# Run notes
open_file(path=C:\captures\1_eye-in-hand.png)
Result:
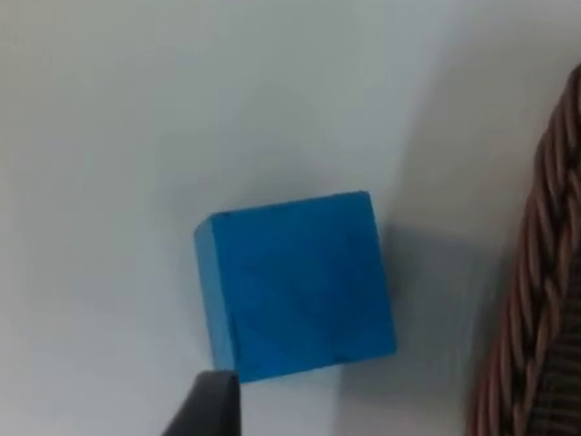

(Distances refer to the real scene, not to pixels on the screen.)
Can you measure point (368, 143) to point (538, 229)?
0.079 m
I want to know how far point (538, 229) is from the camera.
0.234 m
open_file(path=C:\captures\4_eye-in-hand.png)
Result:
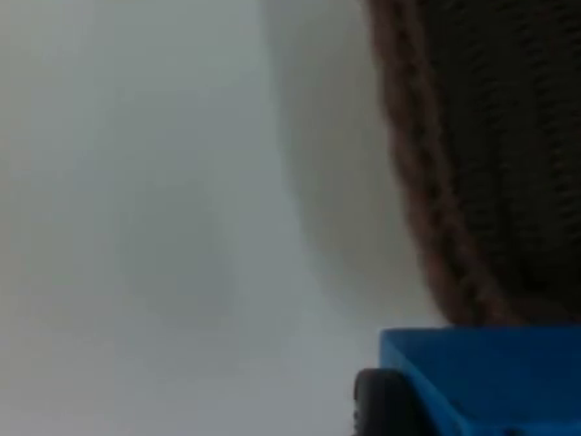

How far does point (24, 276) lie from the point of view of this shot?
0.286 m
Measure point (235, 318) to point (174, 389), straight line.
0.034 m
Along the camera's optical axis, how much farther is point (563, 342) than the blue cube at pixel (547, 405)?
0.026 m
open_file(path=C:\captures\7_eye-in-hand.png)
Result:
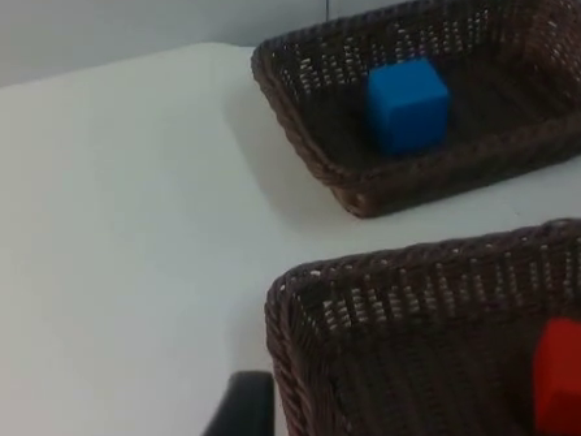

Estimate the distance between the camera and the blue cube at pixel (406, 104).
0.606 m
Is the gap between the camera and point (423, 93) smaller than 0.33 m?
No
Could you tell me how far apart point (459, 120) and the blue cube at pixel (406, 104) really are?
0.083 m
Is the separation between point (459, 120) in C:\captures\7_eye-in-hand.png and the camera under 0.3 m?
No
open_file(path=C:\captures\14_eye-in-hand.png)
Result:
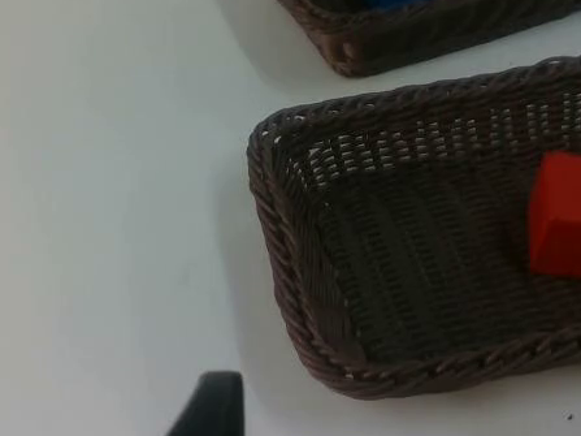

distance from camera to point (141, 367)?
0.442 m
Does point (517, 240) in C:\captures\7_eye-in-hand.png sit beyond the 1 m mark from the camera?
No
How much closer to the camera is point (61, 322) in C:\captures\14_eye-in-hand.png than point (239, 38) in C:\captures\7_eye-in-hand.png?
0.335 m
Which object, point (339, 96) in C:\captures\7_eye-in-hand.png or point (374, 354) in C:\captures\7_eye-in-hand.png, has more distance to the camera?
Point (339, 96) in C:\captures\7_eye-in-hand.png
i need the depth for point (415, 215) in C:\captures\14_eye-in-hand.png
0.488 m
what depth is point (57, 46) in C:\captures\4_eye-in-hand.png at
0.313 m
